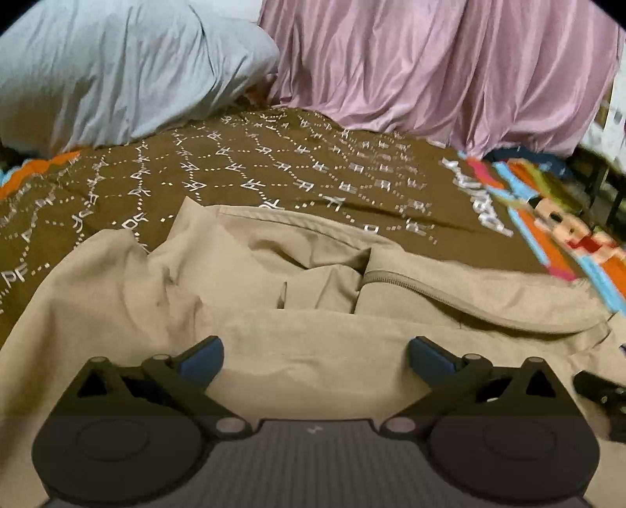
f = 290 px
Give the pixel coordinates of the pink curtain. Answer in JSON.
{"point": [430, 63]}
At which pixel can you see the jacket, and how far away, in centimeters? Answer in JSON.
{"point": [313, 352], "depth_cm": 13.8}
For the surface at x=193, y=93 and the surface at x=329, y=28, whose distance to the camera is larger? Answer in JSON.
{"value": "surface at x=329, y=28"}
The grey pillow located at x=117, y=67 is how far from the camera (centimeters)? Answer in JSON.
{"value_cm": 34.3}
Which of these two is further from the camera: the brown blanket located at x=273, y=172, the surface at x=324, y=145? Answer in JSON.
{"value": "surface at x=324, y=145"}
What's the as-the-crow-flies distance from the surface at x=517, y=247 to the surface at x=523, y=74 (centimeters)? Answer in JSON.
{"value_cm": 109.9}
